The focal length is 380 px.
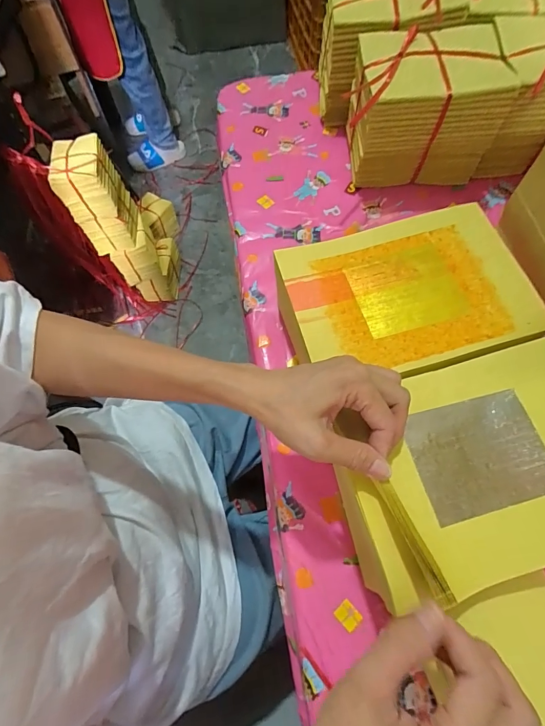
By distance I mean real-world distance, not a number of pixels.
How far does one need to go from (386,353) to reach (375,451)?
0.376 feet

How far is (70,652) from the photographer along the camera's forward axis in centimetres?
23.1

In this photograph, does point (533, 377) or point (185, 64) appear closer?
point (533, 377)

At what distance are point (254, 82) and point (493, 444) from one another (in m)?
0.64

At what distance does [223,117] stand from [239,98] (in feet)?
0.15

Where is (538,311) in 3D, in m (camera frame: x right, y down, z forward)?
(0.253, -0.049, 0.357)

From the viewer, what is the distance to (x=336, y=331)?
358mm

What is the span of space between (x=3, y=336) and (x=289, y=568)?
0.32 m

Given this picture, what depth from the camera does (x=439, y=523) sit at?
28.0 cm

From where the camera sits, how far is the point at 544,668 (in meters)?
0.28

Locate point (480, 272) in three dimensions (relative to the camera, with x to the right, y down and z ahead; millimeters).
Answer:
(208, -90, 376)

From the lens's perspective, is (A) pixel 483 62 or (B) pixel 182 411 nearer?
(A) pixel 483 62

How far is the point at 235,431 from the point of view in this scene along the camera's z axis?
587mm

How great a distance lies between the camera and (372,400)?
0.26 meters

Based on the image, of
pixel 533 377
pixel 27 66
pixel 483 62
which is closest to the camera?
pixel 533 377

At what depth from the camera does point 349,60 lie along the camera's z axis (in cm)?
49.4

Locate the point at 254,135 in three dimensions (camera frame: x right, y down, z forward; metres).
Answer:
(-0.026, -0.342, 0.571)

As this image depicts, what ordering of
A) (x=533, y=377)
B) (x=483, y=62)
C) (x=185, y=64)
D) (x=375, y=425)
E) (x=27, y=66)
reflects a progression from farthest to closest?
(x=185, y=64), (x=27, y=66), (x=483, y=62), (x=533, y=377), (x=375, y=425)

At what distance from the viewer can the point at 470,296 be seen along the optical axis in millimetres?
368

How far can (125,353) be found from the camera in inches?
12.01

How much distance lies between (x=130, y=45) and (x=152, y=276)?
2.295ft

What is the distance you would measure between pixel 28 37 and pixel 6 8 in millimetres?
68

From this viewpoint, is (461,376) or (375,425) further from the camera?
(461,376)
